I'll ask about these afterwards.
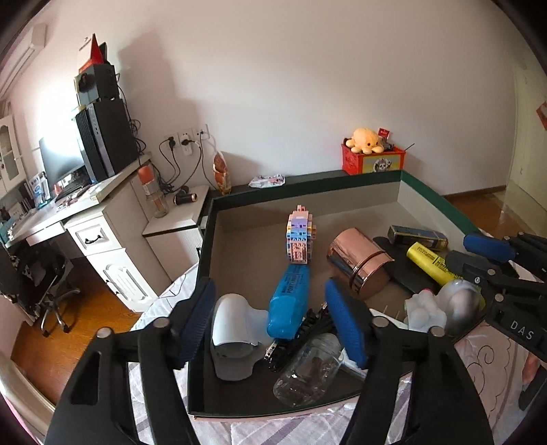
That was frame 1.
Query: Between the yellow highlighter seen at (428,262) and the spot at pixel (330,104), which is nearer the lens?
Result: The yellow highlighter seen at (428,262)
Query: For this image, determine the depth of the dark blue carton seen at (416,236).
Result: 190 mm
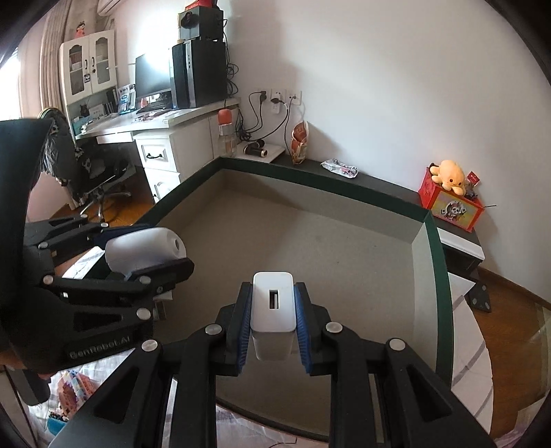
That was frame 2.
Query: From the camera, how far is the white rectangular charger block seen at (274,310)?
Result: 102 mm
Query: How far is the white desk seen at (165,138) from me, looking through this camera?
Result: 740 mm
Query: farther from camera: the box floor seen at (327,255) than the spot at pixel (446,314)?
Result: Yes
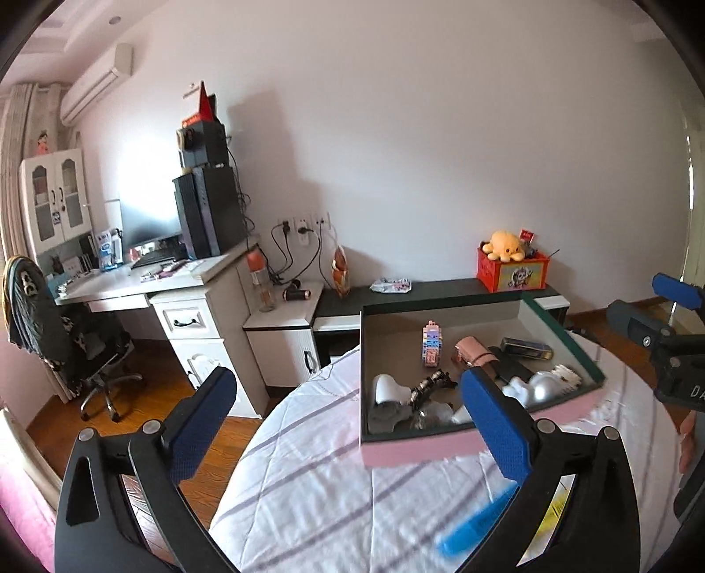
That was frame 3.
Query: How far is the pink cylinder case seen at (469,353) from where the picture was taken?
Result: 291 mm
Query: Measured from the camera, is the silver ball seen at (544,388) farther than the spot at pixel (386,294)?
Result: No
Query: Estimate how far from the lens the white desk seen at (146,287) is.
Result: 846 mm
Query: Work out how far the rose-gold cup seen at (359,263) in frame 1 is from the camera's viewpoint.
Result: 158 mm
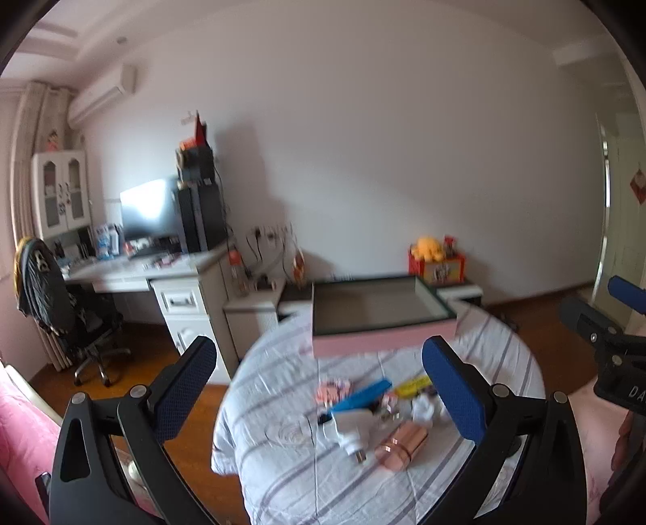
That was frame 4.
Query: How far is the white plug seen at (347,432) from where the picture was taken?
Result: 250 mm
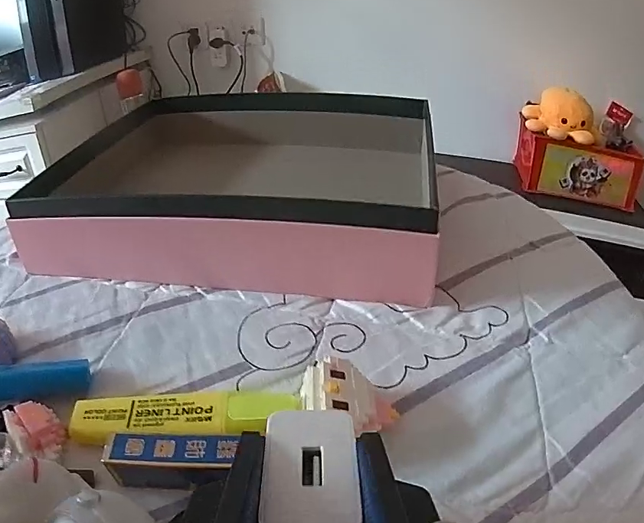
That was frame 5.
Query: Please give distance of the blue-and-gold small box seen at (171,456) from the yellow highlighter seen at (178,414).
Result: 24 mm
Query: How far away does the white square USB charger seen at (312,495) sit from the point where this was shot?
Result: 95 mm
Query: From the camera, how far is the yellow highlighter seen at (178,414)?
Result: 179 mm
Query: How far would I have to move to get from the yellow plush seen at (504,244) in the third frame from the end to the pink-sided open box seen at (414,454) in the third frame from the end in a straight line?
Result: 1095 mm
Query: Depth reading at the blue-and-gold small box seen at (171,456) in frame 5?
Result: 157 mm
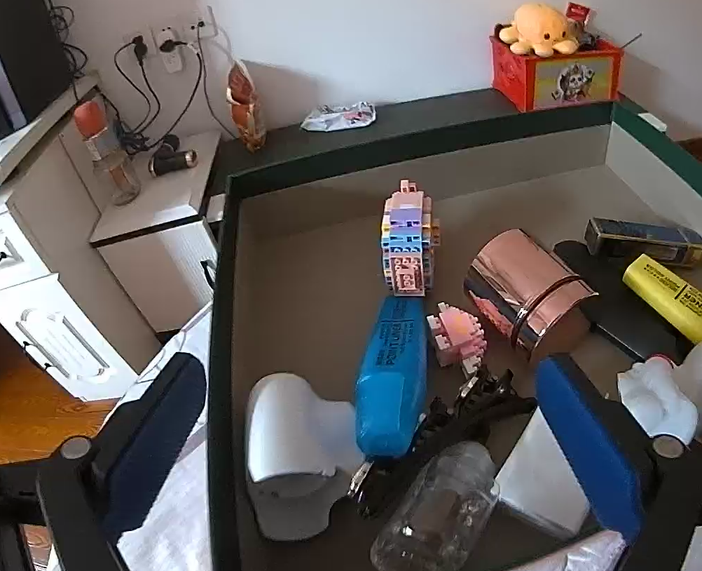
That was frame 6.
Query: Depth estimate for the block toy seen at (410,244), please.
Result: 194 mm
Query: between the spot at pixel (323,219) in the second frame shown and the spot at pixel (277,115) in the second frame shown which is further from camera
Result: The spot at pixel (277,115) in the second frame shown
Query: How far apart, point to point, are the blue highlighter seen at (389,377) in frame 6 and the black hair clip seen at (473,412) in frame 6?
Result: 39 mm
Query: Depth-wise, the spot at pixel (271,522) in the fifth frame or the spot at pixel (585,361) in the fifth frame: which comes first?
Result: The spot at pixel (271,522) in the fifth frame
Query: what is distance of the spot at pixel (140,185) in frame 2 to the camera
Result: 1678 mm
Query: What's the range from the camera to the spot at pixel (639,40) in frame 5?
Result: 986 mm
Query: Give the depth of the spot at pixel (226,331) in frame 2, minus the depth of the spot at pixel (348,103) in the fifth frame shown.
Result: -350 mm
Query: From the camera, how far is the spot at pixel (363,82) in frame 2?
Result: 733 mm
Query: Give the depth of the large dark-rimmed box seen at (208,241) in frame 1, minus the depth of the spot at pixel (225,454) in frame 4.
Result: -128 mm
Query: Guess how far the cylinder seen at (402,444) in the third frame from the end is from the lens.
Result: 212 mm
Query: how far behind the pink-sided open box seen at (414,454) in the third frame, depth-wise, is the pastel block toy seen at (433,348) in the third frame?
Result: 105 mm
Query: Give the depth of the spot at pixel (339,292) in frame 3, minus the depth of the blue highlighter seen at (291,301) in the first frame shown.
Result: 1143 mm
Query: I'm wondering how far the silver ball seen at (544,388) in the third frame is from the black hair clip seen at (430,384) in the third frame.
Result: 126 mm
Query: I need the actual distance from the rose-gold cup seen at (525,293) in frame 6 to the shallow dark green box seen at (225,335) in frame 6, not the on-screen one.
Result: 128 mm
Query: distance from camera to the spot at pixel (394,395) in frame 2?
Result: 41 mm
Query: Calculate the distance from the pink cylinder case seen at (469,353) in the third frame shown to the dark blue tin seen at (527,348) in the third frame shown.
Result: 101 mm
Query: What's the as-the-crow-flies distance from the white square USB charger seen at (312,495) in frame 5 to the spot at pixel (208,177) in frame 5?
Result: 341 mm
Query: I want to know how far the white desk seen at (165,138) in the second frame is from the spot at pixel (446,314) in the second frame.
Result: 969 mm
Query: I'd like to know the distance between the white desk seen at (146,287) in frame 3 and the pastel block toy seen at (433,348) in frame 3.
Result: 1027 mm
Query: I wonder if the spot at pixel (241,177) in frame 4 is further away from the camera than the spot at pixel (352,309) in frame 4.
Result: Yes
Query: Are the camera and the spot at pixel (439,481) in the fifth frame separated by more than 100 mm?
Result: Yes
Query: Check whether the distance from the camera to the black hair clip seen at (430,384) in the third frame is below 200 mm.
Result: No
